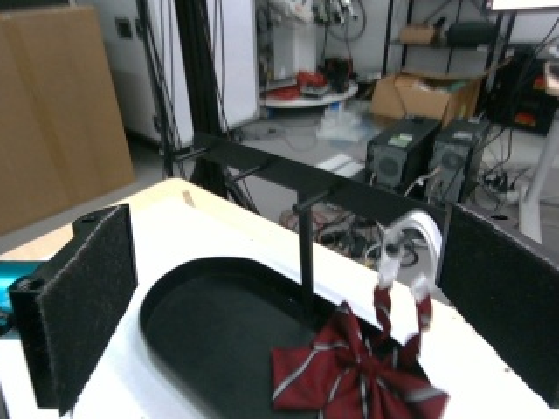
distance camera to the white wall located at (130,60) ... 82.9 inches
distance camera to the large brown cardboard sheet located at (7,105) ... 59.6 inches
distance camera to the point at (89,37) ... 65.3 inches
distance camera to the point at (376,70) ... 128.6 inches
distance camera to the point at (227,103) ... 95.2 inches
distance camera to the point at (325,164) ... 72.4 inches
